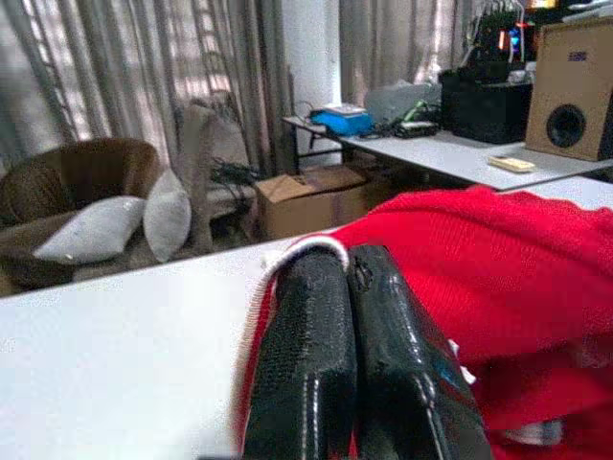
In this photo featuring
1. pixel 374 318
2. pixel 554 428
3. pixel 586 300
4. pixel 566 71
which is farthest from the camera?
pixel 566 71

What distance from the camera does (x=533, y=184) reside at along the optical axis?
860 millimetres

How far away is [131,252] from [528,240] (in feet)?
4.205

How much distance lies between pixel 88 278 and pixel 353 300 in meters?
1.285

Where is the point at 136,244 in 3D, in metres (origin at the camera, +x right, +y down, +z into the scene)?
(-0.560, 0.040, 1.265)

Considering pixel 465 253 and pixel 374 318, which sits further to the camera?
pixel 465 253

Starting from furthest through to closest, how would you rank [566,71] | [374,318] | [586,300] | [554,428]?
1. [566,71]
2. [554,428]
3. [586,300]
4. [374,318]

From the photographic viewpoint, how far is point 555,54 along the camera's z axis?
38.43 inches

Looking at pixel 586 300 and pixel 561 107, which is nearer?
pixel 586 300

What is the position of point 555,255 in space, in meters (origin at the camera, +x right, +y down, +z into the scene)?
(0.065, 0.006, 0.103)

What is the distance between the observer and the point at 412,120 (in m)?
1.428

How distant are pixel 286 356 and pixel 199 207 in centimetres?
124.0

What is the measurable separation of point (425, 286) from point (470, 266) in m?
0.013

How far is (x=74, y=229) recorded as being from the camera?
1.153m

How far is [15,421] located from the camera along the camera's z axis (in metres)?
0.363

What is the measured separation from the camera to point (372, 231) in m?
0.124

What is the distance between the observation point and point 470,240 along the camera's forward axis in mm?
110

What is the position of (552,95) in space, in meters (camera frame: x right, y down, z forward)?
(0.628, -0.356, 1.008)

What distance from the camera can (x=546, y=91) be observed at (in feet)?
3.345

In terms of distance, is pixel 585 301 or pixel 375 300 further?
pixel 585 301

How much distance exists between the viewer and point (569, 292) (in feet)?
0.338

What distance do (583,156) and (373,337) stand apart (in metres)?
1.145

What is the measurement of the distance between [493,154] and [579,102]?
0.223m
